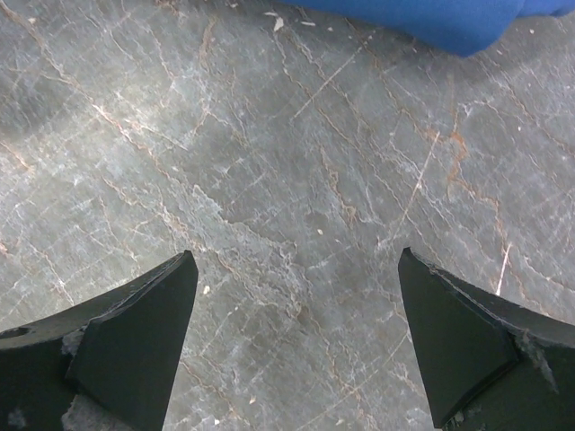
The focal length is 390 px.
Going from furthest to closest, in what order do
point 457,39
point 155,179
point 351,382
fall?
point 351,382
point 155,179
point 457,39

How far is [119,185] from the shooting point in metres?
0.215

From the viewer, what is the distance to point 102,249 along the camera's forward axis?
21.6 centimetres

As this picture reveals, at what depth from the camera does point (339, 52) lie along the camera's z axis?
228 mm

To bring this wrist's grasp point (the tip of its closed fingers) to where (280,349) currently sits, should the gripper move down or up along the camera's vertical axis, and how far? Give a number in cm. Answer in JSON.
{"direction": "down", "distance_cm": 6.3}

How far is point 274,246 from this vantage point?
0.229 meters

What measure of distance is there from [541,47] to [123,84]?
25.9 centimetres

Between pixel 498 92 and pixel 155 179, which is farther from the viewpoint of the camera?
pixel 498 92

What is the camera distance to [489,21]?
182 millimetres

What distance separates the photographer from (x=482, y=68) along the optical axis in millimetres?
241

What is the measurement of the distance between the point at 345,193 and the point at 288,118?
5.6 cm

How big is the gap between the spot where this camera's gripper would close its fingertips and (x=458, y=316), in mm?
69

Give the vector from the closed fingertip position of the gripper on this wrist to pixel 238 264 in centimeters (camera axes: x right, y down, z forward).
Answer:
(-3.2, 1.1, 7.7)

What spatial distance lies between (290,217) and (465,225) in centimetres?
11.4

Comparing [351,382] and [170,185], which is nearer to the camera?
[170,185]

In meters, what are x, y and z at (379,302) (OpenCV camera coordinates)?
(0.058, 0.054, 0.240)

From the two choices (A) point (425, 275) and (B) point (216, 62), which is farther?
(B) point (216, 62)

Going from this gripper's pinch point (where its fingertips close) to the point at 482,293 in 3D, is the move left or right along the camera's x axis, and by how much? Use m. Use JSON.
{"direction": "right", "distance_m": 0.047}

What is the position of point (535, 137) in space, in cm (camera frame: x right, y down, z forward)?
(16.4, -5.1, 24.9)

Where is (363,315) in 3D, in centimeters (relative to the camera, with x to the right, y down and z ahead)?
(4.7, 6.2, 23.9)

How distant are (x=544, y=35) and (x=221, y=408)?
0.311 meters

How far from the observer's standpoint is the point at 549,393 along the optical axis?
5.9 cm

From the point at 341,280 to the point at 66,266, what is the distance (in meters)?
0.155

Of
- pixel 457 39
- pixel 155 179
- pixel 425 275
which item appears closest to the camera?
pixel 425 275

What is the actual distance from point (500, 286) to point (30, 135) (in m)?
0.294

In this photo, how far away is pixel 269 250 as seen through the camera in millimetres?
229

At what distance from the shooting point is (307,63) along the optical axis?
0.740 feet
